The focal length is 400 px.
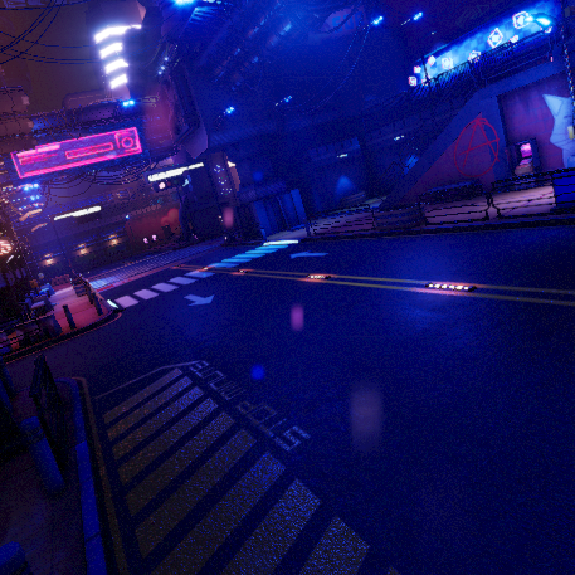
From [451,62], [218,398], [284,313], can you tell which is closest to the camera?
[218,398]

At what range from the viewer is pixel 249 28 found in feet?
68.0

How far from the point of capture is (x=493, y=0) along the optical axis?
28.3m

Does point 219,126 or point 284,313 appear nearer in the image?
point 284,313

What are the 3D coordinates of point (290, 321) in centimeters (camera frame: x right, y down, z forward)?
(2, 81, 1016)

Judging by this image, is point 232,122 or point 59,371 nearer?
point 59,371

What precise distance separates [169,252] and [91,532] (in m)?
43.8

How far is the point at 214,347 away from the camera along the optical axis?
32.2 ft

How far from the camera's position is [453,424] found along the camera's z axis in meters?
4.99

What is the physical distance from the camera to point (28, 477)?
595 cm

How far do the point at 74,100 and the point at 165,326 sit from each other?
236ft

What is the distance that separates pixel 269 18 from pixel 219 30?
4156mm

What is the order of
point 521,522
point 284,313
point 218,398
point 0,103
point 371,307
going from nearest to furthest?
point 521,522, point 218,398, point 371,307, point 284,313, point 0,103

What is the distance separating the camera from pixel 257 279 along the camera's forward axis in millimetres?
16230

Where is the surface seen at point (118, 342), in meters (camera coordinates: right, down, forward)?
(-5.49, 1.75, 12.78)

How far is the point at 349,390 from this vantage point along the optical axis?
6.31 m

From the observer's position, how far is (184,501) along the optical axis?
4897 millimetres

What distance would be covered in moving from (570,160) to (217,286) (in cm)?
1466

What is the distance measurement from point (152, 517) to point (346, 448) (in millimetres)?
2406

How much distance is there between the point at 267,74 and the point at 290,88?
209cm

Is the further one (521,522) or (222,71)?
(222,71)

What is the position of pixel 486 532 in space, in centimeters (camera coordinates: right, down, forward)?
(162, 201, 362)

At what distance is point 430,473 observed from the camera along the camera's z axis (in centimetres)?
437
